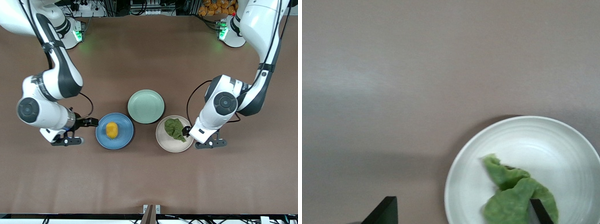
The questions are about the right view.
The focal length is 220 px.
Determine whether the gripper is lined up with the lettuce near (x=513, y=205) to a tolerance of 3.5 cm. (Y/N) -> N.
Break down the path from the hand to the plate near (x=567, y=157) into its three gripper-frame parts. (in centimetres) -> right: 12.4; up: 1.0; forward: 11.8
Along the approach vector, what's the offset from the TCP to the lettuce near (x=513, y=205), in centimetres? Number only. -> 10.1
